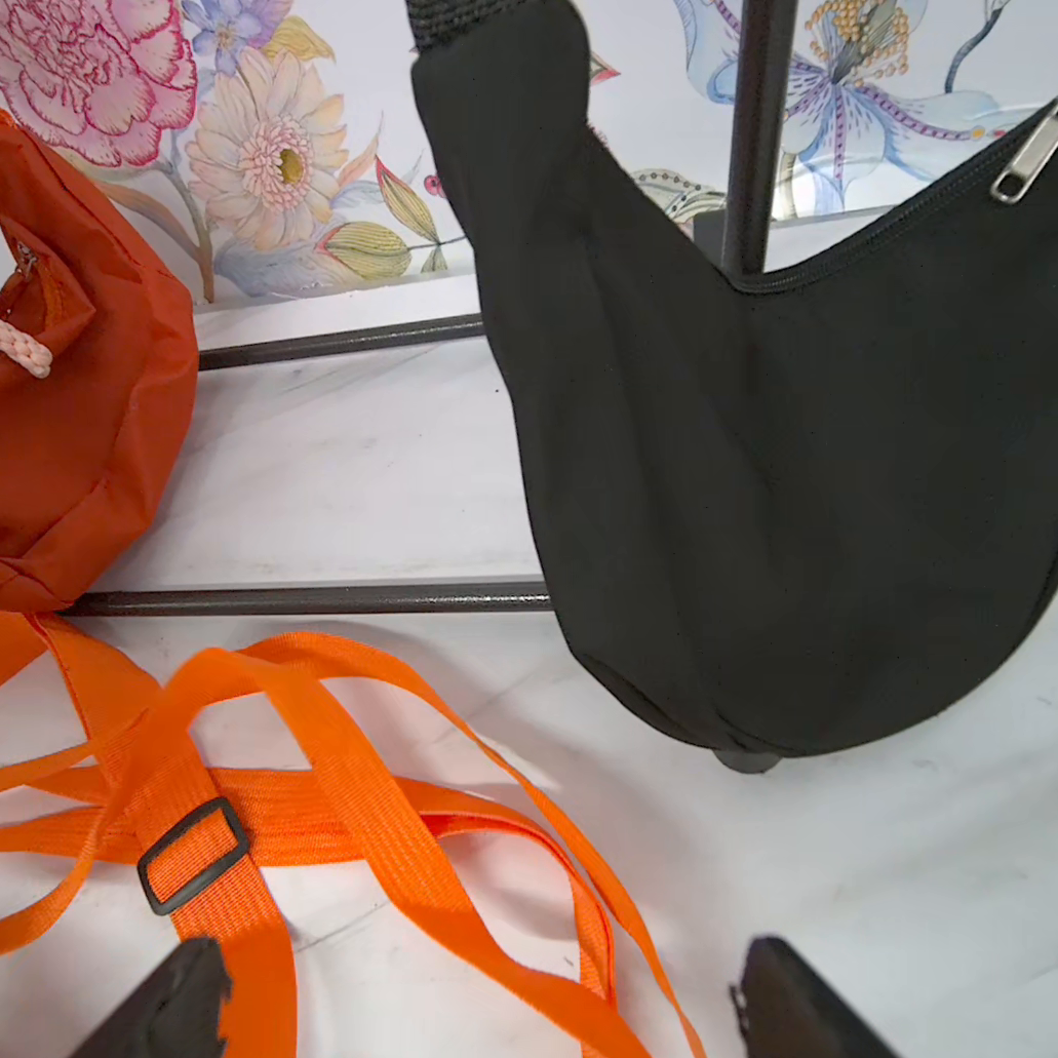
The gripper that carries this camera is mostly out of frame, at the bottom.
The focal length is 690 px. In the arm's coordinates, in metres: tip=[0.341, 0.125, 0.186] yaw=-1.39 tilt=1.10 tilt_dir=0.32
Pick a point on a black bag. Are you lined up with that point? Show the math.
Black bag: at (805, 553)
Where the gripper would land if lowered vertically: (598, 1056)
Error right in the picture ≈ 0.088 m
Error up in the picture ≈ 0.134 m
Picture right, in the arm's axes = (cos(yaw), sin(yaw)) = (cos(-1.39), sin(-1.39)) = (0.180, -0.984)
Picture up, in the arm's axes = (-sin(yaw), cos(yaw)) = (0.984, 0.180)
Move = error right × picture right + error up × picture up = 0.088 × (0.180, -0.984) + 0.134 × (0.984, 0.180) = (0.148, -0.062) m
New position = tip + move = (0.341, 0.125) + (0.148, -0.062) = (0.489, 0.063) m
Length of the move = √(0.148² + (-0.062)²) = 0.160 m
Lined up (within 0.02 m)? 0.160 ≥ 0.02, so no
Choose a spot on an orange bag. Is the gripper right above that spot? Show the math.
Orange bag: at (189, 823)
Where the gripper would land if lowered vertically: (598, 1056)
Error right in the picture ≈ -0.171 m
Error up in the picture ≈ 0.081 m
Picture right, in the arm's axes = (cos(yaw), sin(yaw)) = (cos(-1.39), sin(-1.39)) = (0.180, -0.984)
Picture up, in the arm's axes = (-sin(yaw), cos(yaw)) = (0.984, 0.180)
Move = error right × picture right + error up × picture up = -0.171 × (0.180, -0.984) + 0.081 × (0.984, 0.180) = (0.049, 0.183) m
New position = tip + move = (0.341, 0.125) + (0.049, 0.183) = (0.390, 0.308) m
Length of the move = √(0.049² + 0.183²) = 0.189 m
Lined up (within 0.02 m)? 0.189 ≥ 0.02, so no
